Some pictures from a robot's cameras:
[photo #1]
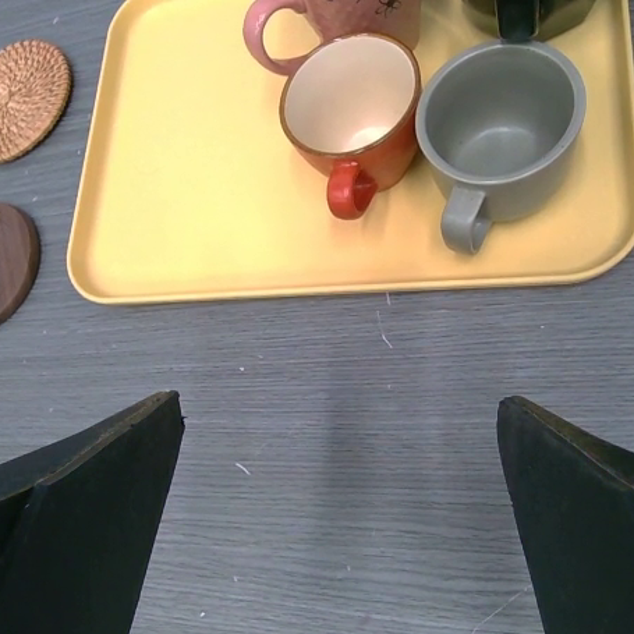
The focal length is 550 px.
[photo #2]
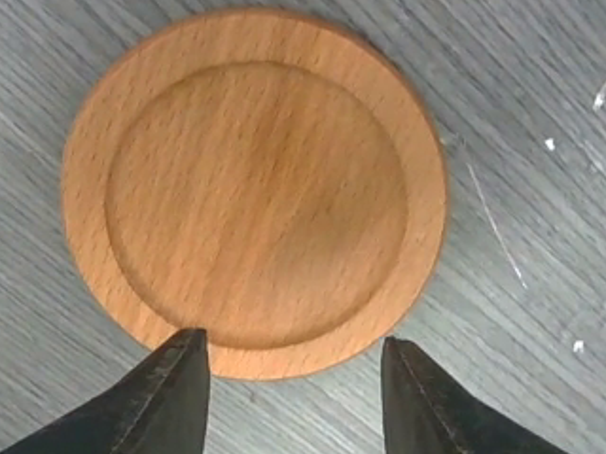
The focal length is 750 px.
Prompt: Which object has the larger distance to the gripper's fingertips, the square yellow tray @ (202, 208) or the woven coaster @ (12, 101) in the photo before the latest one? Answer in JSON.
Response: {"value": "woven coaster"}

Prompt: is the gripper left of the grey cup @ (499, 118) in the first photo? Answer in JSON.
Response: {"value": true}

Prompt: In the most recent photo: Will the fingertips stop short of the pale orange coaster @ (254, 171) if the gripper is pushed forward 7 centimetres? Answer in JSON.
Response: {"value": false}

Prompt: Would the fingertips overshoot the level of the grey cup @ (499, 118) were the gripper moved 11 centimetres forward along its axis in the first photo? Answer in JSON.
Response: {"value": false}

